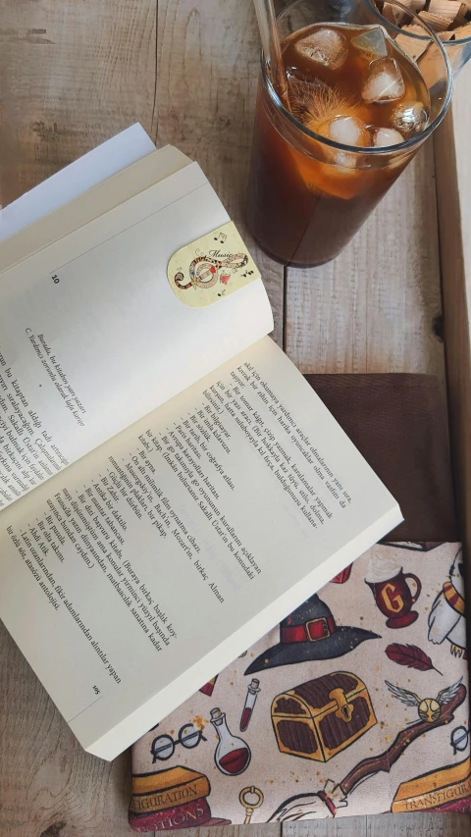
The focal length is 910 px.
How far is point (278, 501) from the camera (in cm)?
44.7
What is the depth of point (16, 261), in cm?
43.4
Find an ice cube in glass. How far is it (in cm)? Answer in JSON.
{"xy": [325, 48], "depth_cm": 43.1}
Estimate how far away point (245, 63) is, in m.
0.530
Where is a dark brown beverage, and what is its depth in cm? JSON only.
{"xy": [338, 113], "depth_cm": 42.4}
